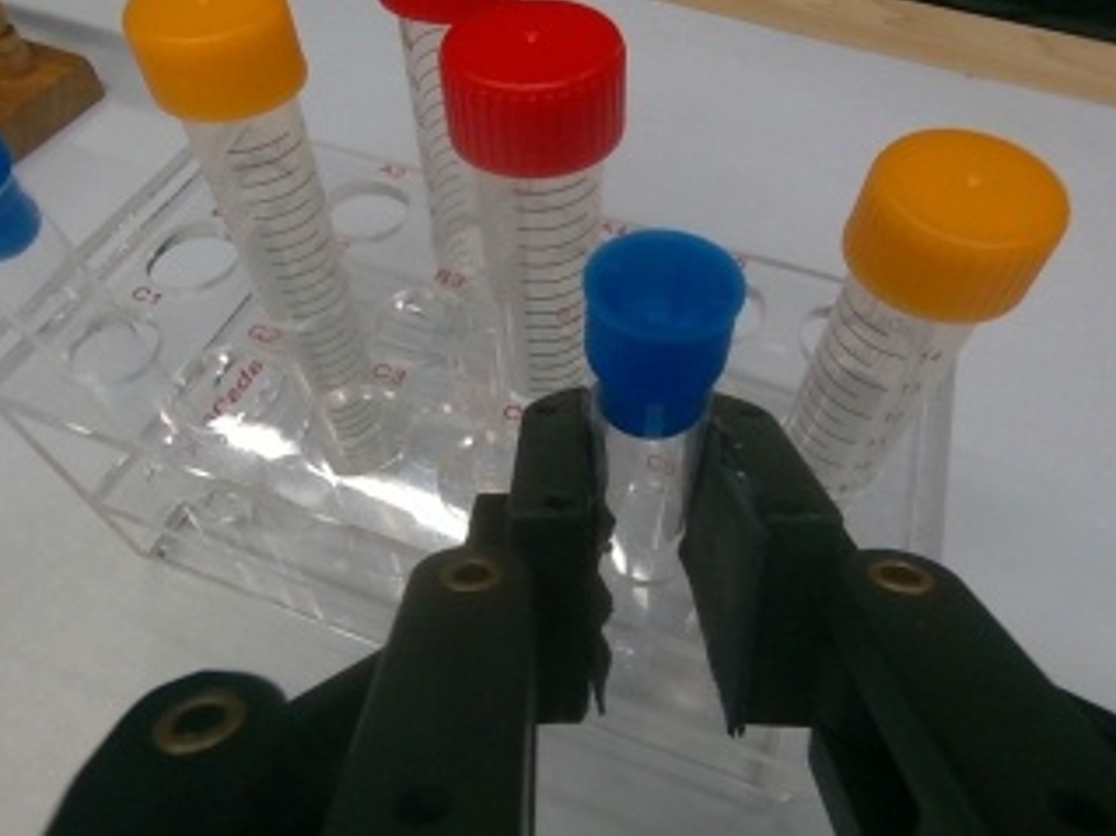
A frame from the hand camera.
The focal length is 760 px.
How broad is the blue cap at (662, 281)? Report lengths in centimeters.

1.2 cm.

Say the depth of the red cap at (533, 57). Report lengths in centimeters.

8.0 cm.

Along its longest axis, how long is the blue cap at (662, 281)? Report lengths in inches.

0.8 in.

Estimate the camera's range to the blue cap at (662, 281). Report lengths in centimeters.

6.7 cm.

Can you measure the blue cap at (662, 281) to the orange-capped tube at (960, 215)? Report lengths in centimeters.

3.5 cm.

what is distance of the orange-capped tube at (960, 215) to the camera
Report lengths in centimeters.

7.8 cm.

